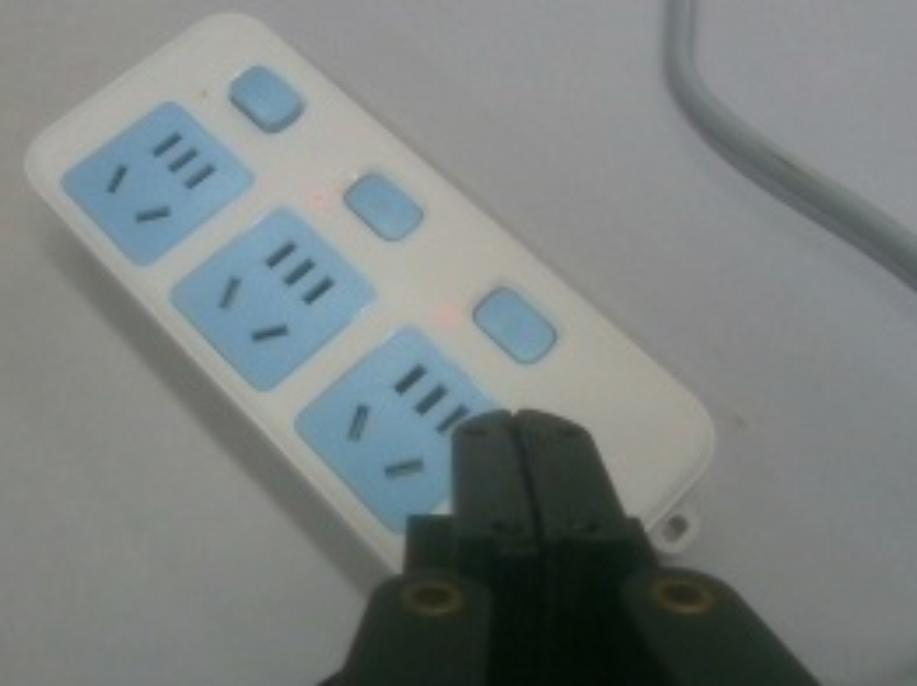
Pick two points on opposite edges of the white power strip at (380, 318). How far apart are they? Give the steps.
Actual size ~ 7.0 cm
Endpoints: (274, 440), (477, 209)
Apparent size = sqrt((477 - 274)**2 + (440 - 209)**2) = 308 px
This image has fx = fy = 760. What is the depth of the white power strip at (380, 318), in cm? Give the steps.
Distance from the camera = focal length * actual size / apparent size = 760 * 7.0 / 308 = 17.3 cm
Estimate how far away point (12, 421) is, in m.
0.188
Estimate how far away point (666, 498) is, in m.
0.153
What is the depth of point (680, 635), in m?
0.067
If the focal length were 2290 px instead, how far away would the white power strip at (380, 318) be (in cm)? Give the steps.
Distance from the camera = focal length * actual size / apparent size = 2290 * 7.0 / 308 = 52.0 cm
